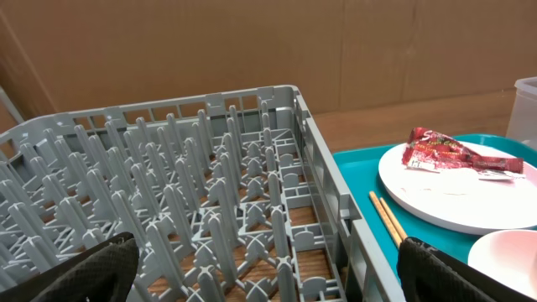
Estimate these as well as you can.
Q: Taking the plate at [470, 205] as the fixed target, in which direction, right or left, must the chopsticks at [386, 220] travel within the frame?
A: Right
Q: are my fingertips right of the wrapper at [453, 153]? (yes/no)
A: No
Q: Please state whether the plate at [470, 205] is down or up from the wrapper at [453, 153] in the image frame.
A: Down
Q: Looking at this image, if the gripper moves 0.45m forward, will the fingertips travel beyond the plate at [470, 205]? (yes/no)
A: Yes
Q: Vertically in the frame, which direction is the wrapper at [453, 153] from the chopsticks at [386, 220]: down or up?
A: Up
